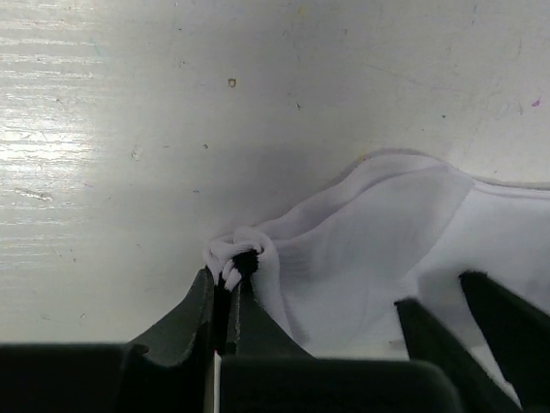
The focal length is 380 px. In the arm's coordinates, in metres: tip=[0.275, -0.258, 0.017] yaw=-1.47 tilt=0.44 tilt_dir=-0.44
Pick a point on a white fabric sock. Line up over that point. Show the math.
White fabric sock: pixel (394, 233)
Spot straight below the gripper: (223, 264)
Gap right in the image ~ 0.074 m
Gap up in the image ~ 0.009 m
Image right, in the arm's axes = (cos(yaw), sin(yaw)) = (cos(-1.47), sin(-1.47)) = (0.101, -0.995)
Image up, in the arm's axes = (-sin(yaw), cos(yaw)) = (0.995, 0.101)
Move = gap right * image right + gap up * image up = 0.074 * (0.101, -0.995) + 0.009 * (0.995, 0.101) = (0.016, -0.073) m
New position = tip + move = (0.275, -0.258) + (0.016, -0.073) = (0.291, -0.331) m
Distance to move = sqrt(0.016**2 + (-0.073)**2) = 0.075 m
Already lined up (within 0.02 m)? 0.075 >= 0.02, so no
